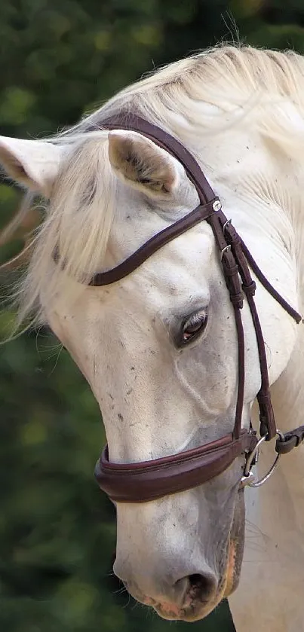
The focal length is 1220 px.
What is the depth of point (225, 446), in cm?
152.0
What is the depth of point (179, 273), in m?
1.473
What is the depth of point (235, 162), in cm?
159.3
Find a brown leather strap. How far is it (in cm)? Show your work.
Pixel: (170, 470)
Edge pixels: (101, 488), (255, 444)
Span in the image = √((255 − 101)² + (488 − 444)²) = 160 px
Physical span ≈ 19.5 cm
Distance = focal length × physical span / span in the image = 1220 × 19.5 / 160 = 148.7 cm
